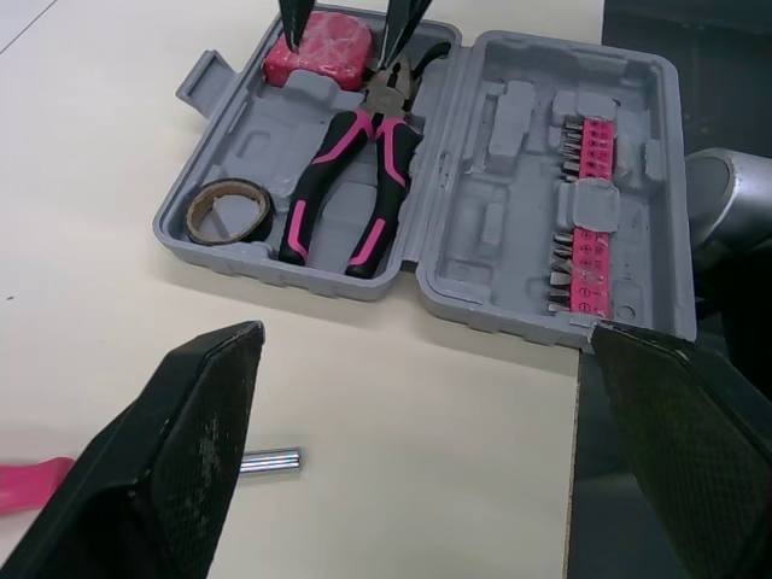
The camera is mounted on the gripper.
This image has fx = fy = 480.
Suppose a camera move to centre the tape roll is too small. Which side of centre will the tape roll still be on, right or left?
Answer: left
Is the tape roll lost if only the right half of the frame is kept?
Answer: yes
